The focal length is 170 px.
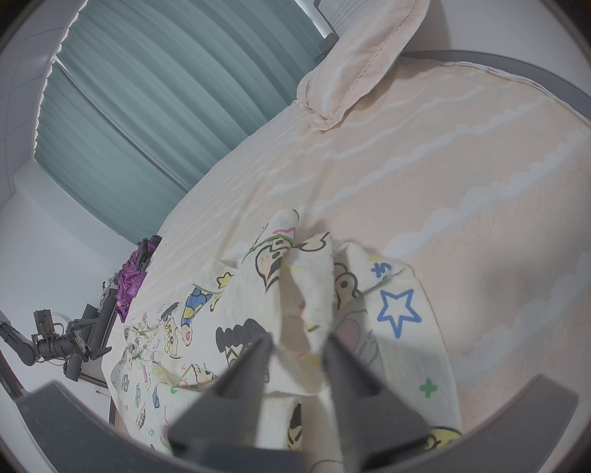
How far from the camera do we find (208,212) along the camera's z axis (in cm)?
43.2

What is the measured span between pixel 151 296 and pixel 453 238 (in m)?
0.587

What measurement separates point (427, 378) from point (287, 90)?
1585 millimetres

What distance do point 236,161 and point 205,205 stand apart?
27.1cm

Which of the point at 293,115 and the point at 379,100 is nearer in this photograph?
the point at 379,100

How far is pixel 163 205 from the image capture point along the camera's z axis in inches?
65.31

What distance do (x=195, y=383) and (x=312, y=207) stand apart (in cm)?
20.1

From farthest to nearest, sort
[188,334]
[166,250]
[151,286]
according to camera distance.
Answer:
[166,250], [151,286], [188,334]

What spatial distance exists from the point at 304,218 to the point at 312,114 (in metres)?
0.369

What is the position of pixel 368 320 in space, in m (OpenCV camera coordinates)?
(0.039, 0.045, 0.084)

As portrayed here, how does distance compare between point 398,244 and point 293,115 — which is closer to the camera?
point 398,244

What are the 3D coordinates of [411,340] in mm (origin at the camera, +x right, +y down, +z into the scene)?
(55, 48, 65)

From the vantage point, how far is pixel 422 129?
5.88 inches

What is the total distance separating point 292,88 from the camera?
43.38 inches

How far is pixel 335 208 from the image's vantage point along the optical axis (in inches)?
6.26

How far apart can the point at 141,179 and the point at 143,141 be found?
1.380 ft

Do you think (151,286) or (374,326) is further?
(151,286)

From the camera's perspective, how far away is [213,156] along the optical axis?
1395mm

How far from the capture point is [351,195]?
15.7cm

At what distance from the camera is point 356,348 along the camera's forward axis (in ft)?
0.273

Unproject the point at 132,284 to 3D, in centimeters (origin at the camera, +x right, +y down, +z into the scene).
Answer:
(-72.7, 20.4, 57.8)

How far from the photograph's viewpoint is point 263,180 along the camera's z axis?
0.300m

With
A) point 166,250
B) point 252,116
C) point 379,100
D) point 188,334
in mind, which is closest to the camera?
point 188,334
